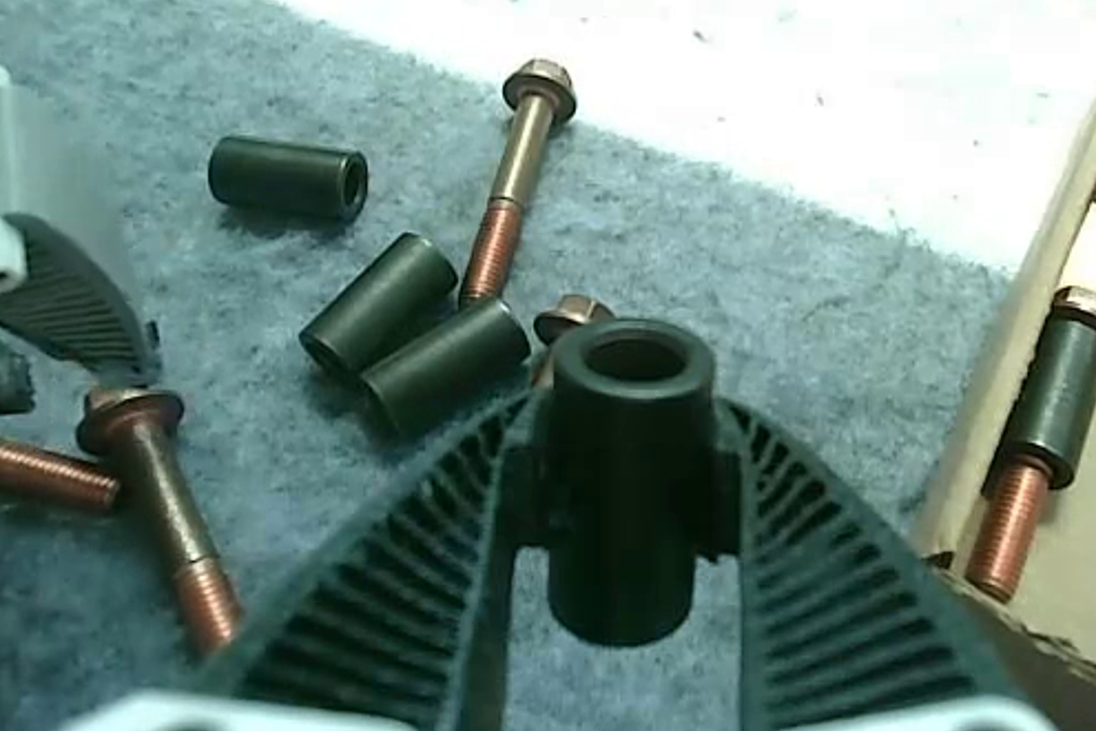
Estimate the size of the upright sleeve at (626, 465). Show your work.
Real size ≈ 3.9 cm
Edges: (626, 320), (626, 645)
Size in pixels = 645 - 320 = 325 px
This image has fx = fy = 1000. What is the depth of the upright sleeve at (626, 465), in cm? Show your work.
Distance from the camera = focal length · real size / size in pixels = 1000 · 3.9 / 325 = 12.0 cm
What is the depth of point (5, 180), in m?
0.139
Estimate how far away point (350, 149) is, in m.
0.272
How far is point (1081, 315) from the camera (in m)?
0.227
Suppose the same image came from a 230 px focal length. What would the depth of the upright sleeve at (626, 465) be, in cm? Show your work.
Distance from the camera = focal length · real size / size in pixels = 230 · 3.9 / 325 = 2.8 cm
